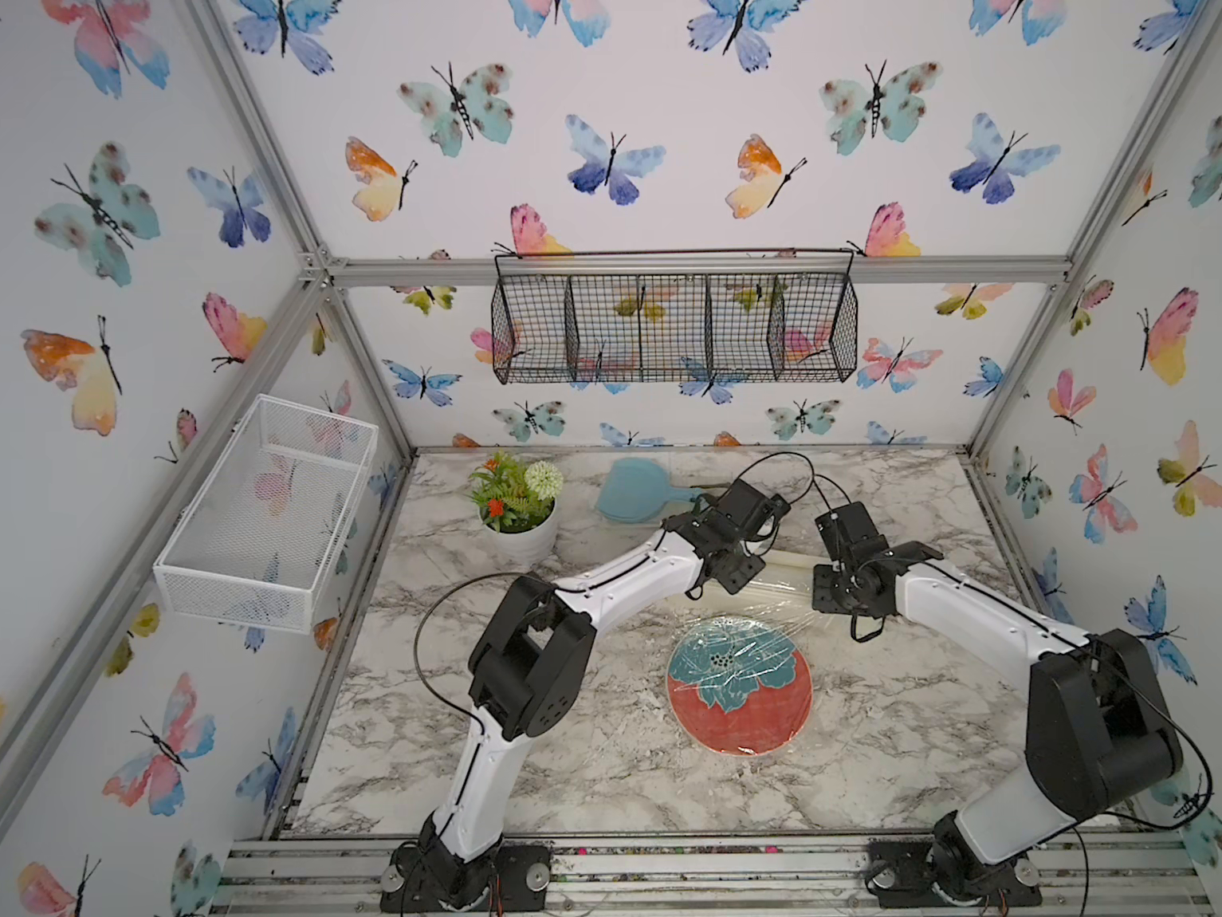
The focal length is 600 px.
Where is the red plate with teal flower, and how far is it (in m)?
(737, 688), 0.903 m
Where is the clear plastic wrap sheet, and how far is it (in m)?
(736, 686), 0.903 m
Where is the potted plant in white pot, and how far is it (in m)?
(516, 501), 0.941 m
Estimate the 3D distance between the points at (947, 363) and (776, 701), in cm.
70.2
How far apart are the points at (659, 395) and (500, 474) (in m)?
0.375
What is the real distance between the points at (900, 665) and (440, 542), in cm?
81.0
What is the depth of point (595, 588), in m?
0.569
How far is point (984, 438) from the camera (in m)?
1.219
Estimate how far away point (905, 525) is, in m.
1.117
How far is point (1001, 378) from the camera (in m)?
1.134
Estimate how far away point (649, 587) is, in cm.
62.0
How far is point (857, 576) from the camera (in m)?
0.675
